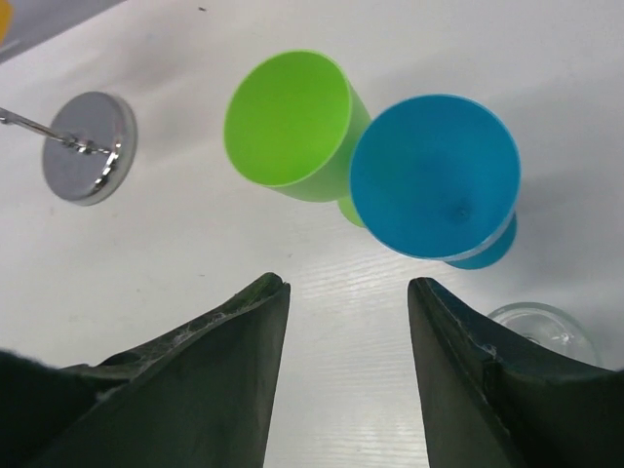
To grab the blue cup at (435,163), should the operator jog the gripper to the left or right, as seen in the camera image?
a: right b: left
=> a: right
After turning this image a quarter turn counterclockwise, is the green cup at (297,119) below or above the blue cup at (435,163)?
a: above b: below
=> b: below
